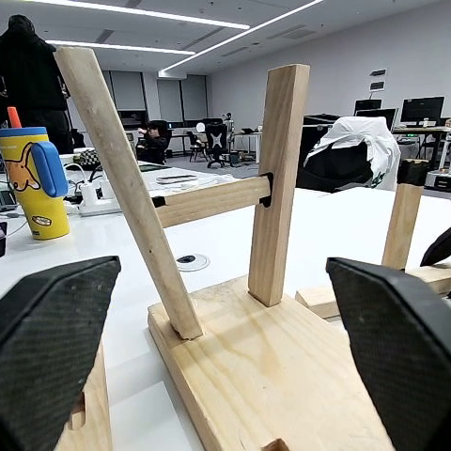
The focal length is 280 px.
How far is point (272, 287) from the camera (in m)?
0.268
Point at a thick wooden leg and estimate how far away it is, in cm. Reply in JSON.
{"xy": [287, 82], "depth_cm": 22.3}
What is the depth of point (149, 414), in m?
0.205
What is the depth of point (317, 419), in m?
0.168
